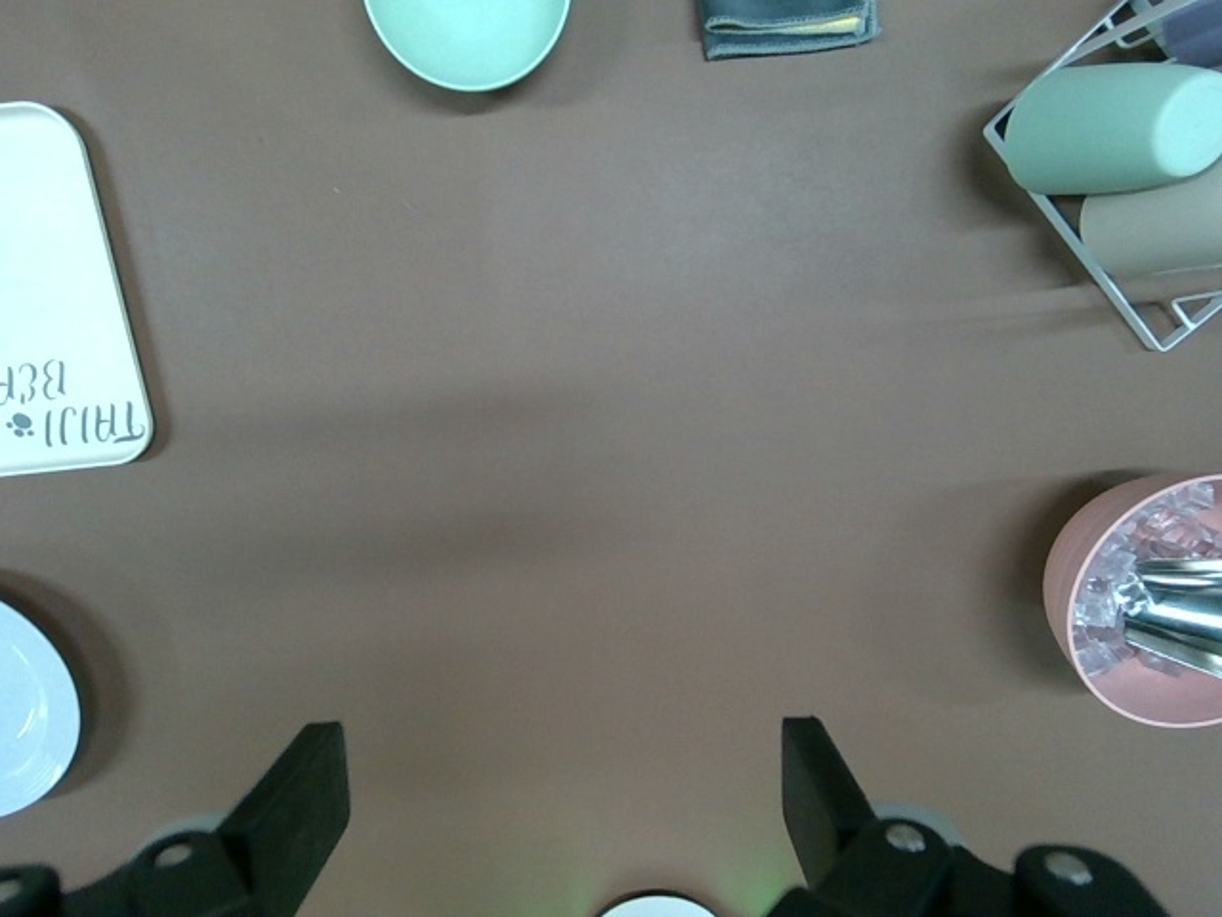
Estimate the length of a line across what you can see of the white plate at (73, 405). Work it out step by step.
True span: about 25.1 cm
Opposite edges: (76, 134), (76, 467)
Span in the image = 467 - 134 = 333 px
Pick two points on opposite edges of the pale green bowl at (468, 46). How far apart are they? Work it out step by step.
True span: about 11.0 cm
Opposite edges: (386, 45), (552, 45)
Span in the image = 552 - 386 = 166 px
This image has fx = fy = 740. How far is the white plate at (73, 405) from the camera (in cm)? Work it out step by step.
Distance = focal length * true span / span in the image = 740 * 25.1 / 333 = 55.8 cm
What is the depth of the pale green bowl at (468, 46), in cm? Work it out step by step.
Distance = focal length * true span / span in the image = 740 * 11.0 / 166 = 49.0 cm
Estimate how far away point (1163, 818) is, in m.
0.672
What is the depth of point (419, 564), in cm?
61.2
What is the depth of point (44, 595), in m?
0.615
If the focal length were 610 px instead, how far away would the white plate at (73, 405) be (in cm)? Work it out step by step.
Distance = focal length * true span / span in the image = 610 * 25.1 / 333 = 46.0 cm
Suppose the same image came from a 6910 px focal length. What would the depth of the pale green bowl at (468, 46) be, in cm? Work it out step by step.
Distance = focal length * true span / span in the image = 6910 * 11.0 / 166 = 457.9 cm
